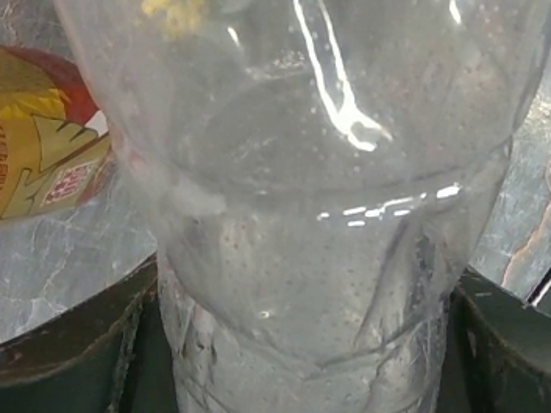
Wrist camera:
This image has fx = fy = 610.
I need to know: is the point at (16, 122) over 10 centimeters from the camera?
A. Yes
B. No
A. Yes
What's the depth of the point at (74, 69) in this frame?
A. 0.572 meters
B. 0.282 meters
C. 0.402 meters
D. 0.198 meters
B. 0.282 meters
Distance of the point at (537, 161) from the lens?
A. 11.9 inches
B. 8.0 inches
A. 11.9 inches
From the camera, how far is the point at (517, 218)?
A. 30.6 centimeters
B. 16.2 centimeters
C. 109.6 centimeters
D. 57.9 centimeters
A. 30.6 centimeters
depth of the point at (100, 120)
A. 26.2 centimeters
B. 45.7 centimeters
A. 26.2 centimeters
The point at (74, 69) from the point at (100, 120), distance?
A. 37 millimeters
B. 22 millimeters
A. 37 millimeters
